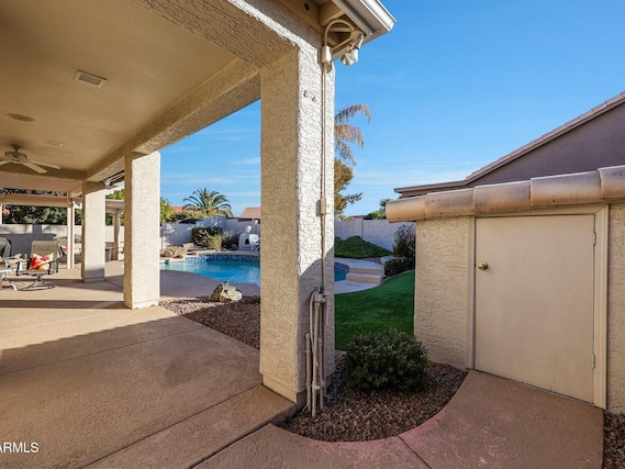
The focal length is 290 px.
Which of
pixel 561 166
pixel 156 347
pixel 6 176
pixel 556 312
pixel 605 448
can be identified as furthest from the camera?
pixel 6 176

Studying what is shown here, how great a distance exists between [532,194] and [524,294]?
117 cm

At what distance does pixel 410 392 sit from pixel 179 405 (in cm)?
248

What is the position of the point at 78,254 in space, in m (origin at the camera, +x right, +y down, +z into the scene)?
(-13.02, 1.10, 15.78)

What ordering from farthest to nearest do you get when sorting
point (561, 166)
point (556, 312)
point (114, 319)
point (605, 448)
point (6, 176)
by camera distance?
point (6, 176)
point (561, 166)
point (114, 319)
point (556, 312)
point (605, 448)

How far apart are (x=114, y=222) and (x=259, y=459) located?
18.4 meters

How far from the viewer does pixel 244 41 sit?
2.87 m

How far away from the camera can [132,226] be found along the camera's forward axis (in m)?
6.38

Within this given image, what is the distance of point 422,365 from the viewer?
328 centimetres

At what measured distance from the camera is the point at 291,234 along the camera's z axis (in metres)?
3.01

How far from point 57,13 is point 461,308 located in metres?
5.72

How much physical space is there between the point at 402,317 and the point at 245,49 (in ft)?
17.7

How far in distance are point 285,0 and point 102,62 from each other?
2683 mm

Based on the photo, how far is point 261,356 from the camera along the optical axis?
3.35 meters

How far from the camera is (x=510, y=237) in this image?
11.5ft

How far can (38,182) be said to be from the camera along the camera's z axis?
11.3 meters

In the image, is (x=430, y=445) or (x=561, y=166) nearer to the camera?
(x=430, y=445)

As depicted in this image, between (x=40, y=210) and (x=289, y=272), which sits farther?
(x=40, y=210)

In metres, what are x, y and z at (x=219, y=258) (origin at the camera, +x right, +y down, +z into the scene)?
(-6.93, 1.80, 21.12)

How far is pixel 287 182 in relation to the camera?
3.06m

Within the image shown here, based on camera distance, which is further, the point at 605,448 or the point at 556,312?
the point at 556,312

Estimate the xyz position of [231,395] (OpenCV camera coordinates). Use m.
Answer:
(-0.89, 1.76, 3.11)

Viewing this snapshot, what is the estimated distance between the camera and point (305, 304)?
9.92 feet
